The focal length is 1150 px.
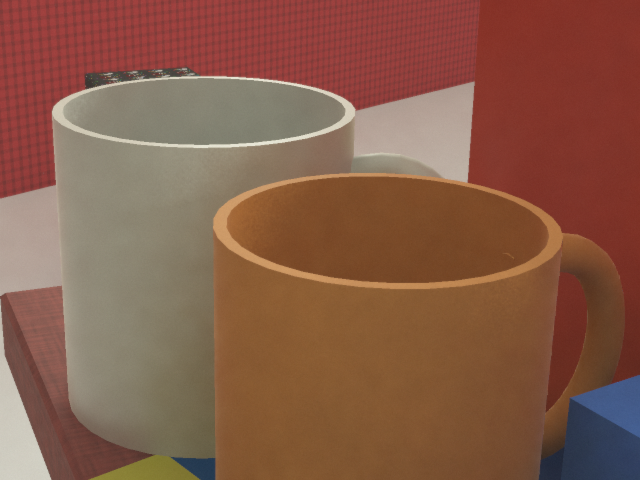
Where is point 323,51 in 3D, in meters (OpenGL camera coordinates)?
(0.011, 0.572, -3.483)

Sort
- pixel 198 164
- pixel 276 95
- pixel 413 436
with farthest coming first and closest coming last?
pixel 276 95, pixel 198 164, pixel 413 436

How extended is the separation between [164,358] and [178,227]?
4.0 cm

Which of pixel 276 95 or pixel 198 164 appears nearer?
pixel 198 164

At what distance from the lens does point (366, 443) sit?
23.5 cm

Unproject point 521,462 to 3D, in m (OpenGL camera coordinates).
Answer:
(0.044, -0.049, -0.252)

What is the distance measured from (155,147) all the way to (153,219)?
2.0cm

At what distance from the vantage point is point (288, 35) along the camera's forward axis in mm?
3352

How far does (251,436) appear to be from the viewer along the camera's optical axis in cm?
24.9

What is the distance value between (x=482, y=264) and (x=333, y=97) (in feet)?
0.320

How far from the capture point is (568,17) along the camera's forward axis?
1.039ft

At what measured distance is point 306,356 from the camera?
9.15 inches

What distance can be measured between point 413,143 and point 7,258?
4.410 feet

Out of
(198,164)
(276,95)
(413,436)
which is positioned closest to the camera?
(413,436)

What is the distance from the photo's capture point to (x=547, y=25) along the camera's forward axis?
0.323 metres

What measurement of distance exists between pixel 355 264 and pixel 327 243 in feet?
0.033

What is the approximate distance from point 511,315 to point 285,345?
46mm

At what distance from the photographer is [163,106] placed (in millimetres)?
386

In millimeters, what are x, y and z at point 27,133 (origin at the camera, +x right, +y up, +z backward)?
(-704, 256, -2762)

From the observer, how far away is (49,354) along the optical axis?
0.400m

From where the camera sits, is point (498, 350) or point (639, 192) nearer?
point (498, 350)

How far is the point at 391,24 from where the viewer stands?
3695mm

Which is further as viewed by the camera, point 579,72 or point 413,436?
point 579,72
